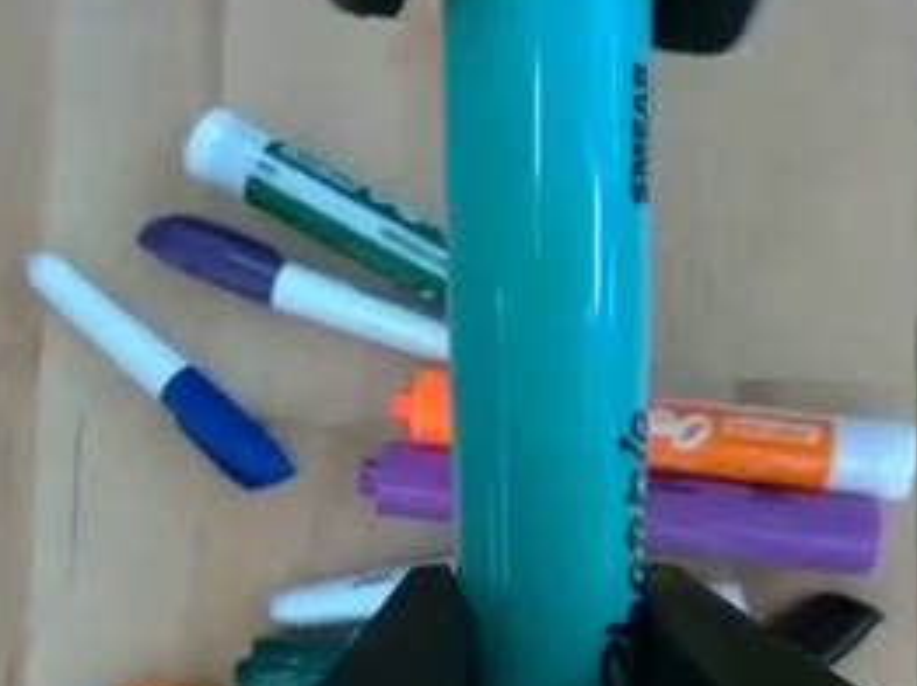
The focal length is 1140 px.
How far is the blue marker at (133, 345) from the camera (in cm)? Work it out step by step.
Physical size ≈ 8.6 cm
Endpoints: (39, 255), (277, 482)
Size in pixels = √((277 - 39)² + (482 - 255)²) = 329 px
Distance from the camera = focal length · physical size / size in pixels = 1140 · 8.6 / 329 = 29.8 cm
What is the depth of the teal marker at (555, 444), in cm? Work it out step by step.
Physical size ≈ 1.6 cm
Endpoints: (455, 446), (644, 443)
Size in pixels = √((644 - 455)² + (446 - 443)²) = 189 px
Distance from the camera = focal length · physical size / size in pixels = 1140 · 1.6 / 189 = 9.7 cm
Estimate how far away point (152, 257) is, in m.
0.29
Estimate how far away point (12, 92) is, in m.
0.30
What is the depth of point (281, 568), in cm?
28.6
